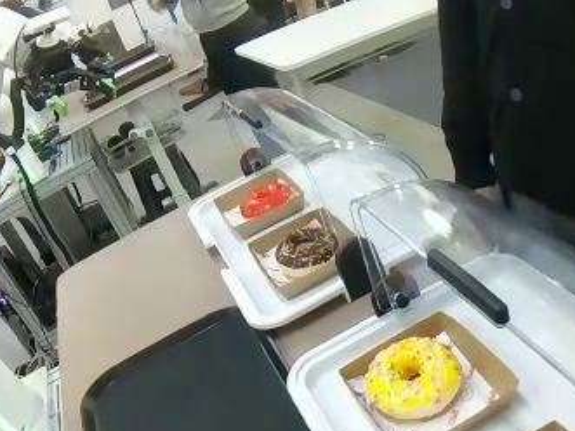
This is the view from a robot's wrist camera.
how far is the point at (169, 299) from the point at (186, 322) in real life
Give it in centimetres. Tell me briefly. Answer: 10.1 cm or so.
Estimate how far from the lens the point at (169, 299) is. Give it in centimetres. Tell me briefly. Answer: Around 100.0 cm.
How far into the scene is the point at (186, 322), counting from the camera? Give it in centimetres. Tell me briefly. Answer: Approximately 91.1 cm.
What's the camera's distance to the point at (231, 402)? Give it in centimetres. Answer in a sentence. Answer: That's 71.3 cm.
